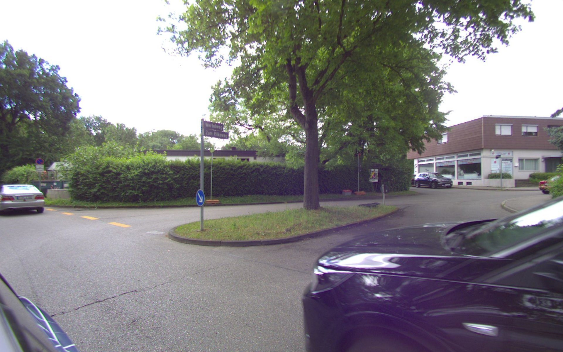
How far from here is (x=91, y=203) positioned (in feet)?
56.0

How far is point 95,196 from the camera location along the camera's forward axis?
56.7 ft

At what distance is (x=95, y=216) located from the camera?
1276 centimetres

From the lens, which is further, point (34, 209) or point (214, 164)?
point (214, 164)

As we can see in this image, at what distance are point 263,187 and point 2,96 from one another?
36.5 m

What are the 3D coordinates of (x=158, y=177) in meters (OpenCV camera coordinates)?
(-6.88, 0.16, 17.02)

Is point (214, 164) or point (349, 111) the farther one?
point (214, 164)

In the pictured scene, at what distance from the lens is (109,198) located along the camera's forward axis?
17298 millimetres

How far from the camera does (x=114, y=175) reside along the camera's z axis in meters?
17.1

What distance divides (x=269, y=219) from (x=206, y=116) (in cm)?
2040

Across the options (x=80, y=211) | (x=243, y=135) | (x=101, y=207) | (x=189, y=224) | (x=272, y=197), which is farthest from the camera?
(x=243, y=135)

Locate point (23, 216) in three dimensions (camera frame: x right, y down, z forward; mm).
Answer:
(-11357, 1787, 13087)

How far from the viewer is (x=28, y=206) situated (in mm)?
12689

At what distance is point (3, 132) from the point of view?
40.6m

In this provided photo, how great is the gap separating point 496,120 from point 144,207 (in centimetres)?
3365

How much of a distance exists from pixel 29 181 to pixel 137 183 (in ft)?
50.0

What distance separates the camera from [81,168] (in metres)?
17.7

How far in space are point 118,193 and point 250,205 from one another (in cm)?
771

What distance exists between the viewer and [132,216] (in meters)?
12.1

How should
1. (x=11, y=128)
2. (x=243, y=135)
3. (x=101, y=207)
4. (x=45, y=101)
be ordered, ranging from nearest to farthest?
(x=101, y=207) < (x=243, y=135) < (x=45, y=101) < (x=11, y=128)

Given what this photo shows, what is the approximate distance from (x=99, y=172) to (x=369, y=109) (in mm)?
15335

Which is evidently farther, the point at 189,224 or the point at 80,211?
the point at 80,211

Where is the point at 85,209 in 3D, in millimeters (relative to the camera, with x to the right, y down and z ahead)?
(-10822, 1880, 16492)
